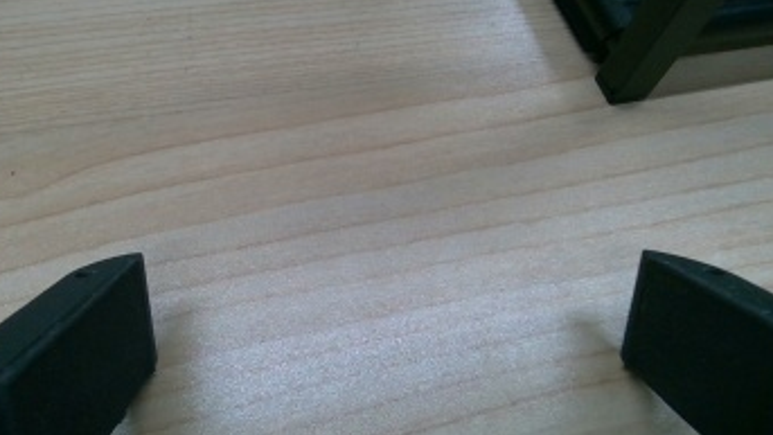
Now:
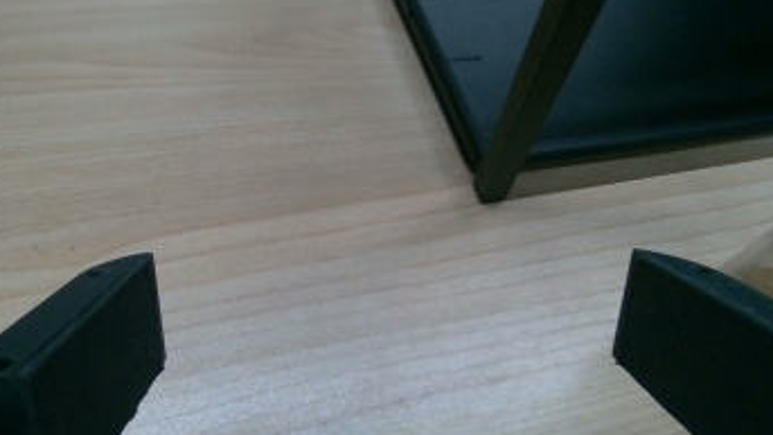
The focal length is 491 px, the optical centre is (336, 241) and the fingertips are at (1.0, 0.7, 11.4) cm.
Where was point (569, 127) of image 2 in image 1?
out of view
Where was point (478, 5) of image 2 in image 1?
out of view
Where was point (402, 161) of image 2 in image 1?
[489, 46]
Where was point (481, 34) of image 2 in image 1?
out of view
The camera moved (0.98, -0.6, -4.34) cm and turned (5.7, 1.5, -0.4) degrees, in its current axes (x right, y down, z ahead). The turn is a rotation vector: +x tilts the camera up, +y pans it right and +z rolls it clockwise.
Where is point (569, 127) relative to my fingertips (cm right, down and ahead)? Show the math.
Match in image 1: out of view, so can't triangulate
Estimated depth ≈ 14.6 cm
Right of the camera = (x - centre x) × depth / focal length = (569 - 336) × 14.6 / 491 = 6.9 cm
Down from the camera = (y - centre y) × depth / focal length = (127 - 241) × 14.6 / 491 = -3.4 cm
Offset = (right, down, depth) - fingertips = (6.9, -3.4, 14.6) - (1.0, 0.7, 11.4) = (5.9, -4.1, 3.2) cm
Would the fingertips close on that exact spot? no
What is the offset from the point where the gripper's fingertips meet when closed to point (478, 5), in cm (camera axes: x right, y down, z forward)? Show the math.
Match in image 1: out of view, so can't triangulate
Estimated depth ≈ 18.1 cm
Right of the camera = (x - centre x) × depth / focal length = (478 - 336) × 18.1 / 491 = 5.2 cm
Down from the camera = (y - centre y) × depth / focal length = (5 - 241) × 18.1 / 491 = -8.7 cm
Offset = (right, down, depth) - fingertips = (5.2, -8.7, 18.1) - (1.0, 0.7, 11.4) = (4.2, -9.4, 6.7) cm
Would the fingertips close on that exact spot? no
